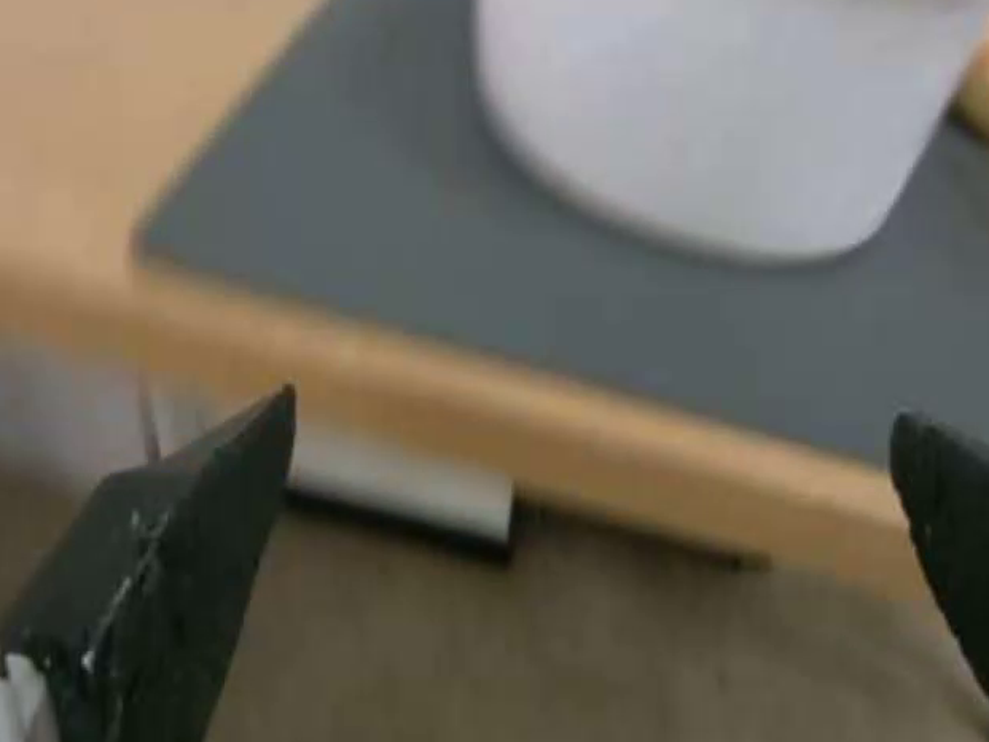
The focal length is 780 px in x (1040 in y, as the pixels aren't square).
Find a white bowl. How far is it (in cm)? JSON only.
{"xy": [739, 53], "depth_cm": 26.3}
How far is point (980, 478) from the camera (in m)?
0.103
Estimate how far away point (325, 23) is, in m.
0.372
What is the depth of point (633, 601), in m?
1.208
